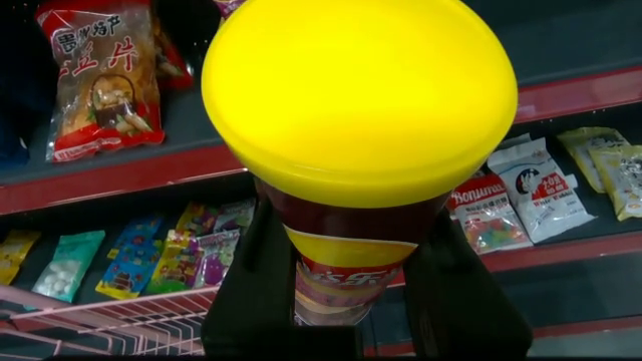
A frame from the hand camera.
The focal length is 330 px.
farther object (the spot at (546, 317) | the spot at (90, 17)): the spot at (546, 317)
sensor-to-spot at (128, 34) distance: 456 mm
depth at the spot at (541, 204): 683 mm
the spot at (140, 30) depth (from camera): 468 mm
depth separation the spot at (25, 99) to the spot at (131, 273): 216 mm
